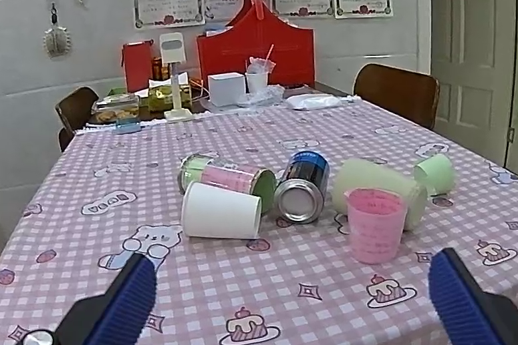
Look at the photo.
Prompt: Within the camera frame, is the doorway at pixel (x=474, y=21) situated up or down from the white paper cup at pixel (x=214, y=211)?
Response: up

Prompt: When the doorway is moved over to the white paper cup, does it end up farther from the camera or closer to it?
Response: closer

Prompt: Which side of the image would the doorway move toward on its way to the white paper cup, the left or the right?
Response: left

Prompt: Hey, quick question: would the white paper cup be too wide for the gripper if the fingers open to 8 centimeters? Write 1 for yes and 0 for no.
Response: 0

